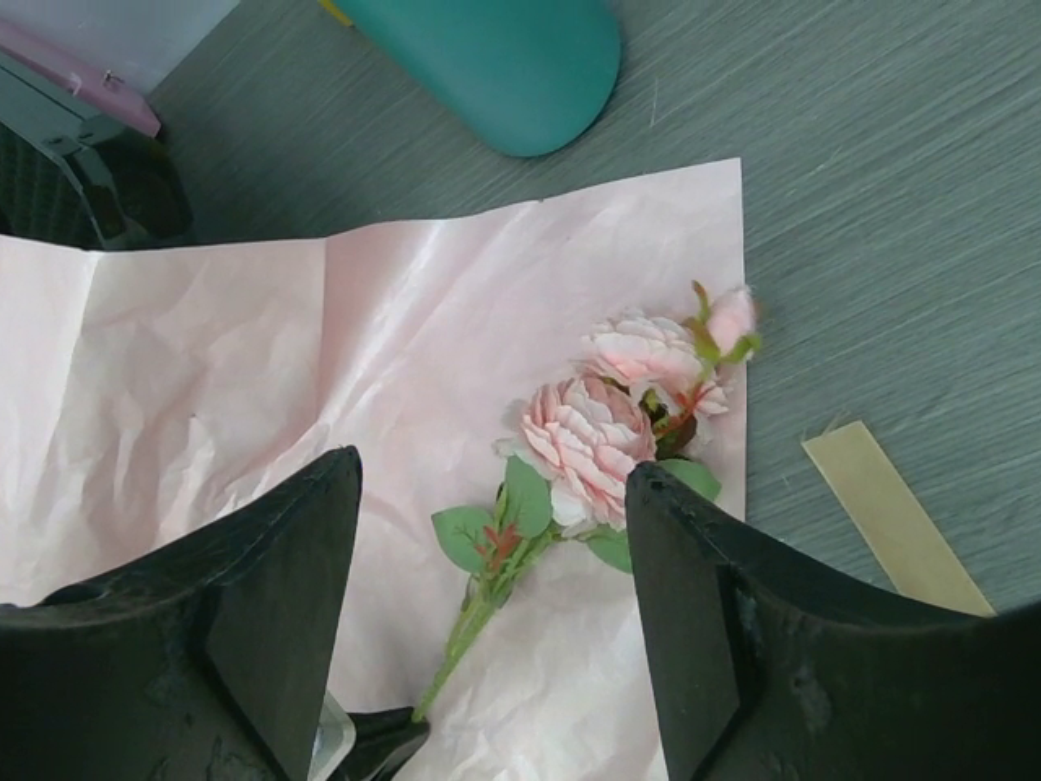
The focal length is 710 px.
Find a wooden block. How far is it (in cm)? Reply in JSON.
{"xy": [903, 537], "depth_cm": 28.9}
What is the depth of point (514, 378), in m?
0.396
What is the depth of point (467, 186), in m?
0.434
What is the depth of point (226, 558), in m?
0.089
